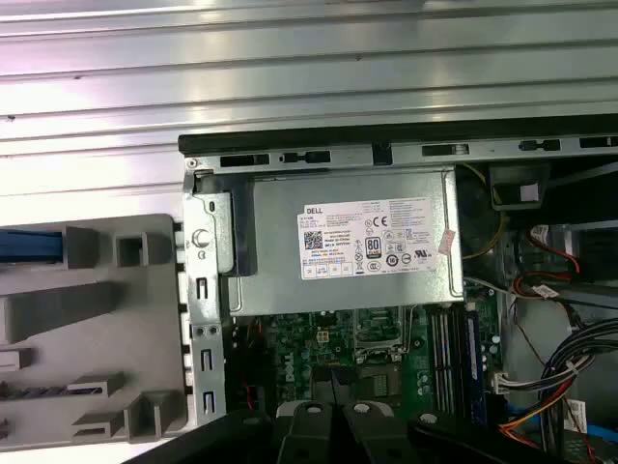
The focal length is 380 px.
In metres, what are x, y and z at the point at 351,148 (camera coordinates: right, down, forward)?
(0.025, -0.049, 0.213)

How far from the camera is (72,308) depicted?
0.299m

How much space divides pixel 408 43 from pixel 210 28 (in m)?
0.205

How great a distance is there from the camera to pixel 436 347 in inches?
14.05

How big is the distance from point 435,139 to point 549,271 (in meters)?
0.193

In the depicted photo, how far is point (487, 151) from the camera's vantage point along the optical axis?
215mm

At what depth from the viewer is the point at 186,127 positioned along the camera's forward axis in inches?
15.08

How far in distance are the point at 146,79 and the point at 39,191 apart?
0.155m

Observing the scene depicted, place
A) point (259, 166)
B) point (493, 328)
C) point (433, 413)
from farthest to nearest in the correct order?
point (493, 328) > point (259, 166) > point (433, 413)

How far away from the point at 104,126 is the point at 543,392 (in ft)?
1.550

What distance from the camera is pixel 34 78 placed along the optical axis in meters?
0.383

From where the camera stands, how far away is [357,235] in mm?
221

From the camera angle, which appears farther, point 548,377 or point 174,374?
point 174,374

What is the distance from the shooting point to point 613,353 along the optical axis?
0.385 metres

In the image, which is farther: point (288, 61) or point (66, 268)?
point (288, 61)

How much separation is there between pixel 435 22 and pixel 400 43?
0.045 metres

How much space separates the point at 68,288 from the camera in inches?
11.79

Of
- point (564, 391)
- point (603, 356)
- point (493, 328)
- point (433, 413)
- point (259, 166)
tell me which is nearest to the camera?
point (433, 413)

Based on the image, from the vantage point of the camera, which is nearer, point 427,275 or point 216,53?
point 427,275

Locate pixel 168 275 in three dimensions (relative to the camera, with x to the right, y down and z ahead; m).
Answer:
(-0.134, 0.038, 0.370)

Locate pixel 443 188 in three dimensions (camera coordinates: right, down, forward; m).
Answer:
(0.080, -0.028, 0.223)

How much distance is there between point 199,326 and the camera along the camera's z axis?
20.4 cm

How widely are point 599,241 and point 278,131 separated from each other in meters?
0.246
